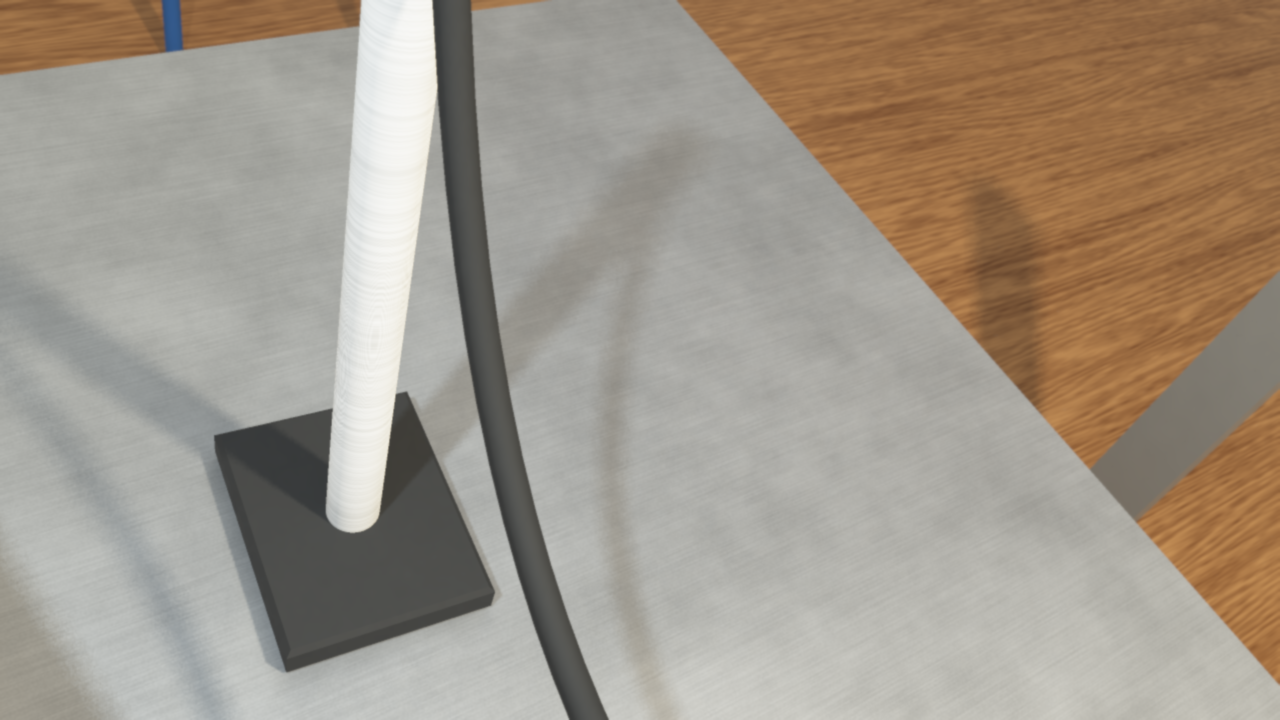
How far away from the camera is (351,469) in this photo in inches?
15.75

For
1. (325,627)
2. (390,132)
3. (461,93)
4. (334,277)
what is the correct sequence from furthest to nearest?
1. (334,277)
2. (325,627)
3. (390,132)
4. (461,93)

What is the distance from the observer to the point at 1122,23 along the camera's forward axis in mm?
2879

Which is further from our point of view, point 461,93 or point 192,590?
point 192,590

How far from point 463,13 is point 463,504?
10.34 inches

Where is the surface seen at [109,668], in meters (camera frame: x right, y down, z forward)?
(-0.181, 0.105, 0.394)

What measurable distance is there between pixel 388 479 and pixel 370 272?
0.475ft

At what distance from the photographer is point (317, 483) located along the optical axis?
0.44 meters

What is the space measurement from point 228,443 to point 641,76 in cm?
34.8

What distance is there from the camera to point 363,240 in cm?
31.7

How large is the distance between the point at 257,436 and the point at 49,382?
0.09 metres

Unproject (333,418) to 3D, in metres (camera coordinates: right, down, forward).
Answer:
(-0.103, 0.020, 0.388)

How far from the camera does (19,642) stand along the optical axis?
39.2cm

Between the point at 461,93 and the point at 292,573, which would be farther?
the point at 292,573

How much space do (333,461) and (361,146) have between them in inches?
5.73

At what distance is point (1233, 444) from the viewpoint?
2.00m

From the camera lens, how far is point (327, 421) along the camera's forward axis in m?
0.46

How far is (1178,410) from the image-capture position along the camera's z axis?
1.37m

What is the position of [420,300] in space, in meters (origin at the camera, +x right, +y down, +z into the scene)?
(-0.101, -0.027, 0.531)

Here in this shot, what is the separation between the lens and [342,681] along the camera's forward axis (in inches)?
16.17

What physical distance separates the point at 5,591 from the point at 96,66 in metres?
0.29

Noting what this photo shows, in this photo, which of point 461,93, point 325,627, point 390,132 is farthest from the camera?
point 325,627
